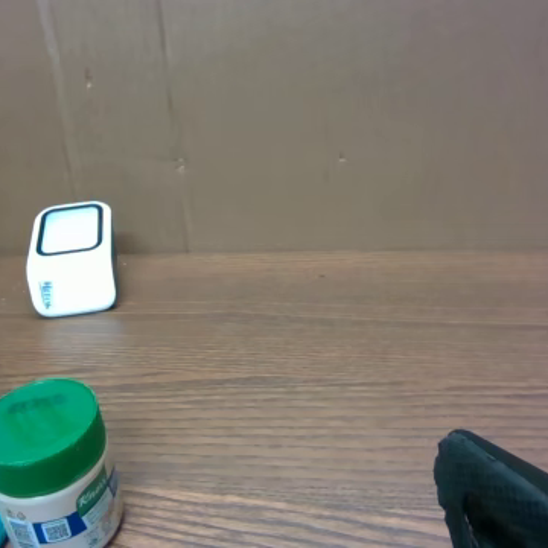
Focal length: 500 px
Lateral offset direction of the green-lidded white plastic jar located at column 41, row 436 relative to the TCP: left or right?
left
Would the hand remain short of the green-lidded white plastic jar located at column 41, row 436 following a 0.08 m forward move along its axis?
yes
